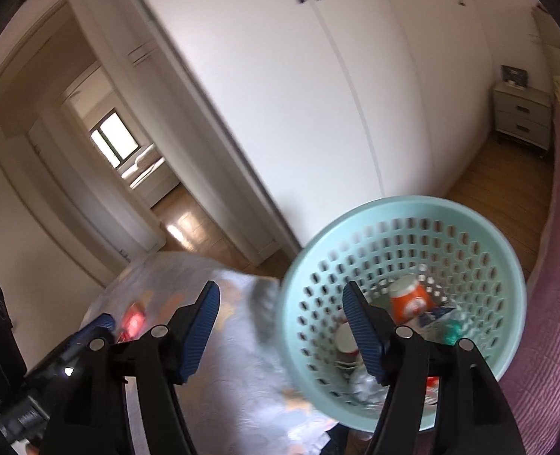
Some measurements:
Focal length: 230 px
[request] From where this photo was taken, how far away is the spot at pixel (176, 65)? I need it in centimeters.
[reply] 32.9
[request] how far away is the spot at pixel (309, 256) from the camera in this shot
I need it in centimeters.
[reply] 27.6
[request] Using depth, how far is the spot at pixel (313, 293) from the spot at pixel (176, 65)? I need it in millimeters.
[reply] 466
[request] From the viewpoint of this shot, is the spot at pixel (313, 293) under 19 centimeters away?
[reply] No
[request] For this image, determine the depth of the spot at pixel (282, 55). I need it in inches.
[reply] 15.7
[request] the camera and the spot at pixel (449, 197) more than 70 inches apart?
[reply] No
